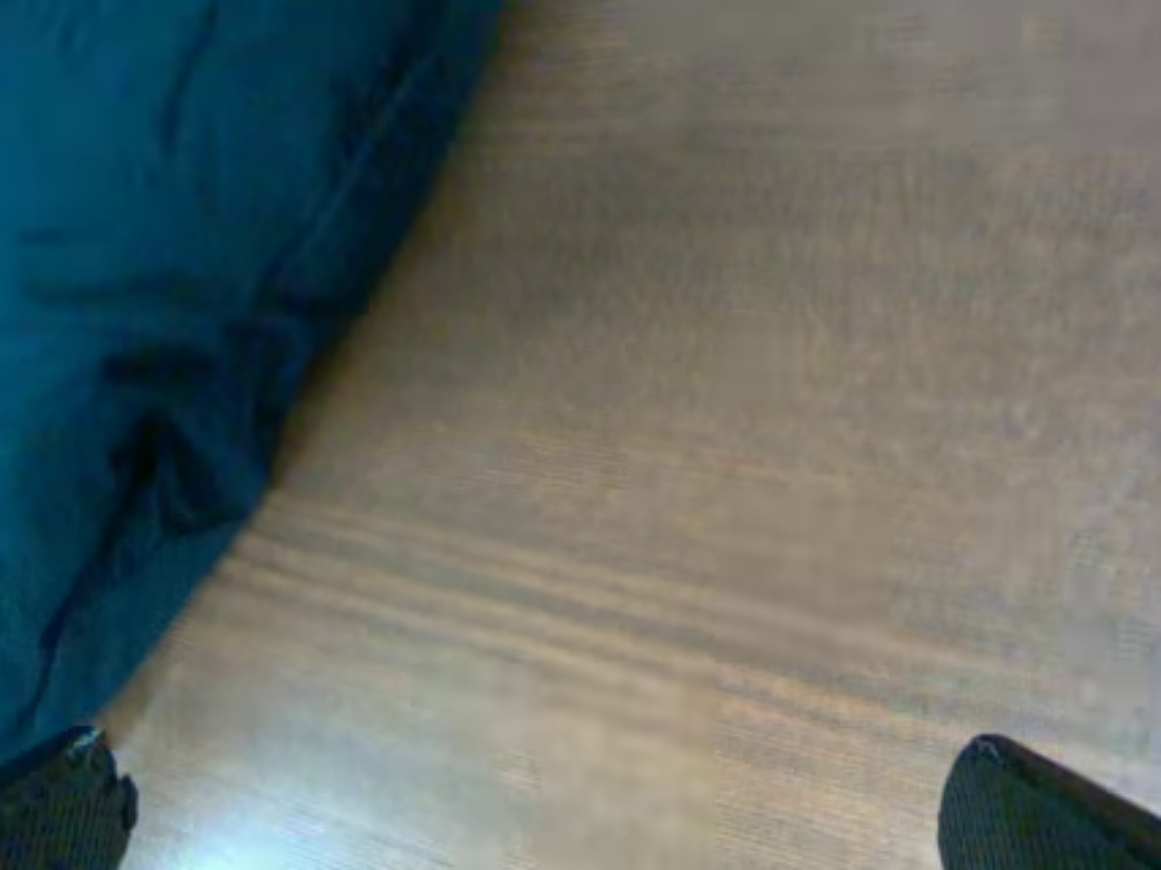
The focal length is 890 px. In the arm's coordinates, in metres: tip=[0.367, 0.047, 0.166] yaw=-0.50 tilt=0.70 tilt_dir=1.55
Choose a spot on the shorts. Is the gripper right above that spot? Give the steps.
Shorts: pixel (25, 267)
Where the gripper would land: (755, 677)
Error right in the picture ≈ -0.279 m
Error up in the picture ≈ 0.154 m
Picture right, in the arm's axes = (cos(yaw), sin(yaw)) = (cos(-0.50), sin(-0.50)) = (0.878, -0.479)
Picture up, in the arm's axes = (-sin(yaw), cos(yaw)) = (0.479, 0.878)
Move = error right × picture right + error up × picture up = -0.279 × (0.878, -0.479) + 0.154 × (0.479, 0.878) = (-0.171, 0.269) m
Goal = tip + move = (0.367, 0.047) + (-0.171, 0.269) = (0.196, 0.316) m
Distance to move = √((-0.171)² + 0.269²) = 0.319 m
Lined up (within 0.02 m)? 0.319 ≥ 0.02, so no
